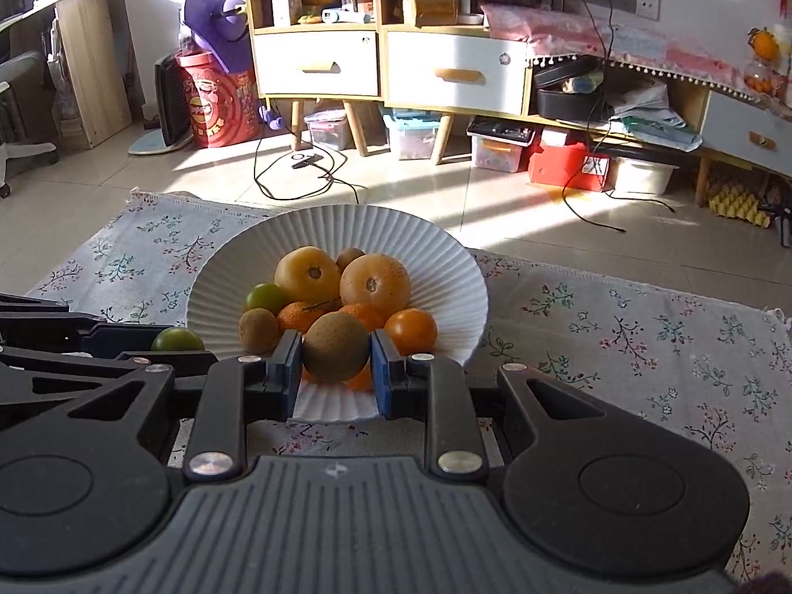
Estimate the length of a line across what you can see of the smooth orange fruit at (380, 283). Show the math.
Actual size ≈ 4.8 cm
Endpoints: (342, 273), (410, 291)
Size in the image = √((410 - 342)² + (291 - 273)²) = 70 px
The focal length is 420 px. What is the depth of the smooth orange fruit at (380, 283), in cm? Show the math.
Depth = focal length · actual size / size in the image = 420 · 4.8 / 70 = 28.8 cm
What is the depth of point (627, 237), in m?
0.854
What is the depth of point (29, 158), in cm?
155.0
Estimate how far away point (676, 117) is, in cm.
80.7
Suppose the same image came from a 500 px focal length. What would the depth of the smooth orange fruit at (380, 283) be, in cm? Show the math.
Depth = focal length · actual size / size in the image = 500 · 4.8 / 70 = 34.3 cm
